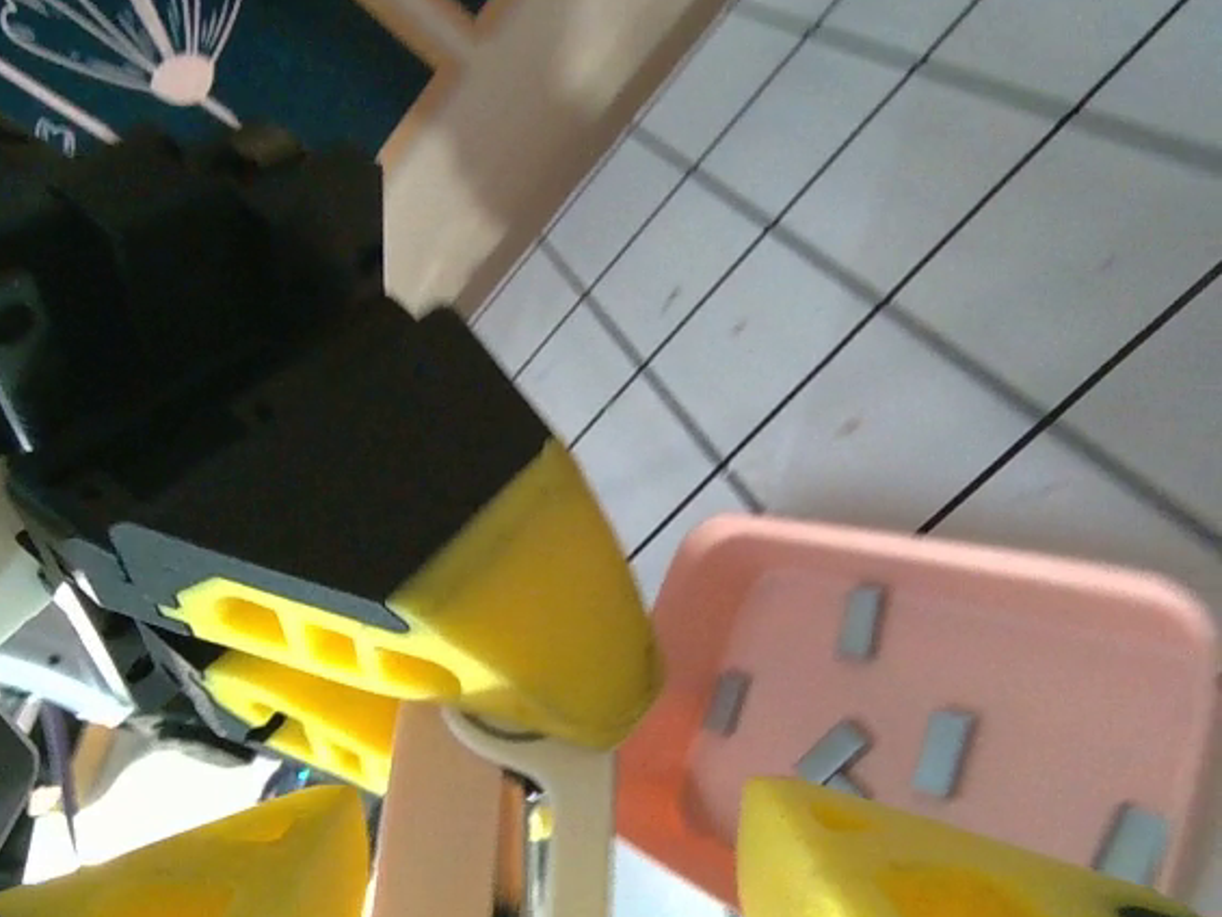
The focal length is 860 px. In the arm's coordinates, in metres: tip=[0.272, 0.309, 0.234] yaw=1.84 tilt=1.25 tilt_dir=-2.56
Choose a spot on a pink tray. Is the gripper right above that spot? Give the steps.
Pink tray: pixel (1080, 665)
Going straight down, the gripper lands: below the picture
Gap right in the picture ≈ 0.024 m
Gap up in the picture ≈ 0.093 m
Picture right, in the arm's axes = (cos(yaw), sin(yaw)) = (cos(1.84), sin(1.84)) = (-0.266, 0.964)
Picture up, in the arm's axes = (-sin(yaw), cos(yaw)) = (-0.964, -0.266)
Move = gap right × picture right + gap up × picture up = 0.024 × (-0.266, 0.964) + 0.093 × (-0.964, -0.266) = (-0.096, -0.002) m
New position = tip + move = (0.272, 0.309) + (-0.096, -0.002) = (0.176, 0.307) m
Distance to move = √((-0.096)² + (-0.002)²) = 0.096 m
Lined up (within 0.02 m)? 0.096 ≥ 0.02, so no
